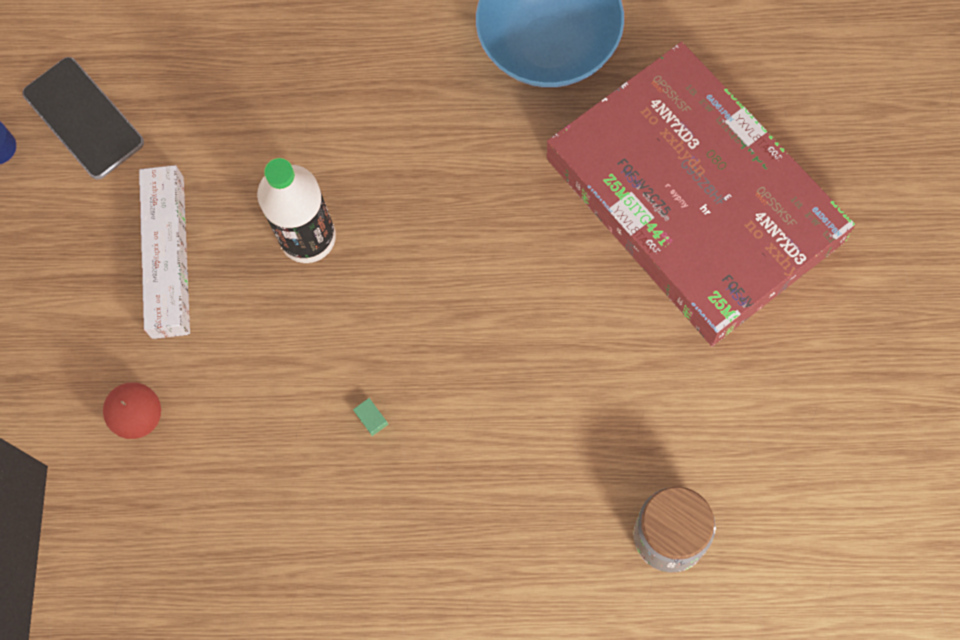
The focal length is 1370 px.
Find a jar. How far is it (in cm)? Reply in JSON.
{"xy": [674, 529], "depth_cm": 140.0}
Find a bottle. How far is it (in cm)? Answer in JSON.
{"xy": [296, 211], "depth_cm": 147.6}
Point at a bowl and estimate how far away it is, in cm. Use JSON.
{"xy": [549, 37], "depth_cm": 168.0}
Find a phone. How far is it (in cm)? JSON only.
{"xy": [83, 118], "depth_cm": 166.8}
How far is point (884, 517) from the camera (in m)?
1.490
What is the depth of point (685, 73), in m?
1.602
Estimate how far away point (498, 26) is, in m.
1.669
